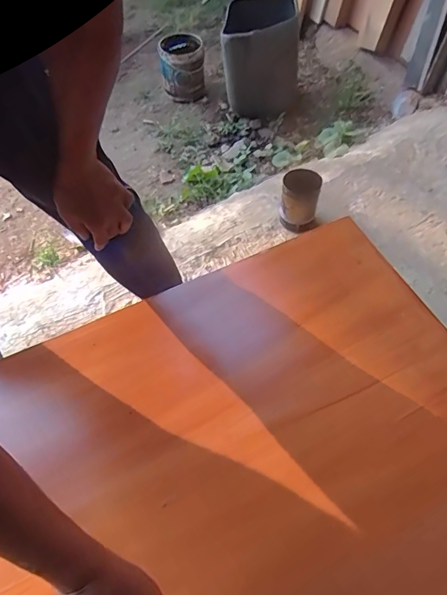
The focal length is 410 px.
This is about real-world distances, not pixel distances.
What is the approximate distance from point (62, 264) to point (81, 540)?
3.457 ft

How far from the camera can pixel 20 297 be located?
1230 mm

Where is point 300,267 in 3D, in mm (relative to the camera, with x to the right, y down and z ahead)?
(134, -51, 716)

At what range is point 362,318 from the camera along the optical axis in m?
0.65

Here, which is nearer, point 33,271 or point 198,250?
point 198,250

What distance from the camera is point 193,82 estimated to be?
1.68m

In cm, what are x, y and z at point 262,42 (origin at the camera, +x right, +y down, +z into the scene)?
(13.8, -89.7, 145.6)

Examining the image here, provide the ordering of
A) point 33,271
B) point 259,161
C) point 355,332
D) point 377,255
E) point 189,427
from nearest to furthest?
1. point 189,427
2. point 355,332
3. point 377,255
4. point 33,271
5. point 259,161

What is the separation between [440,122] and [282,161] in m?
0.53

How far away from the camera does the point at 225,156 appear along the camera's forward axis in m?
1.53

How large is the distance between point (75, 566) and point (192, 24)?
233.3cm

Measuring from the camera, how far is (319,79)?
175.3 centimetres

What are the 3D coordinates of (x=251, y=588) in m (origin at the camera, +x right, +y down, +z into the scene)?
(0.031, 0.327, 0.466)

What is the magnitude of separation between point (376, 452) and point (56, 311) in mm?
855

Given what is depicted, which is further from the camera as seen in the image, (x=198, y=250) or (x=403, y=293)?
(x=198, y=250)

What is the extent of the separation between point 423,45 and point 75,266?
1390 millimetres

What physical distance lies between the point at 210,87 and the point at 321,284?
54.17 inches

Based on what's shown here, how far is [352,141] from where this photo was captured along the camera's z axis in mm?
1393

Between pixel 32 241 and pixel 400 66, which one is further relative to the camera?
pixel 400 66

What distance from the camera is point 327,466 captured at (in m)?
0.54

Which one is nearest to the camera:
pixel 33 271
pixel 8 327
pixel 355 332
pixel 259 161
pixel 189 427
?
pixel 189 427

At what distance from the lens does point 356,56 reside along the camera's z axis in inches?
65.60

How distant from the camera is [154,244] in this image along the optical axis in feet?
2.72
